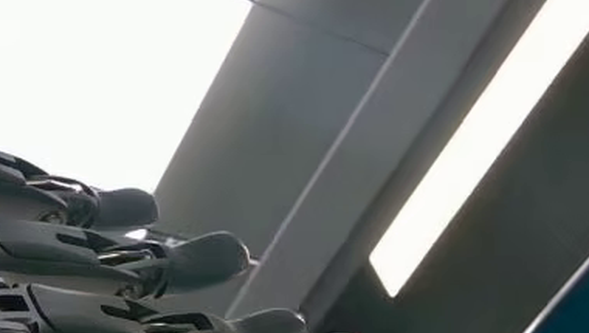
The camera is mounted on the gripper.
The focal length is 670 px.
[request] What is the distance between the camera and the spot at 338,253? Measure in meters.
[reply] 2.128
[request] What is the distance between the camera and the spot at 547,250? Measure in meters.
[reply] 1.857
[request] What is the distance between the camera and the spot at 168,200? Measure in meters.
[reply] 1.993
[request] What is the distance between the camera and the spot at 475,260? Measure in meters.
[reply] 1.996
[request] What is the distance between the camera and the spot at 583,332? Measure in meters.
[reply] 1.318
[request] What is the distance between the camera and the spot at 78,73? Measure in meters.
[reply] 1.936
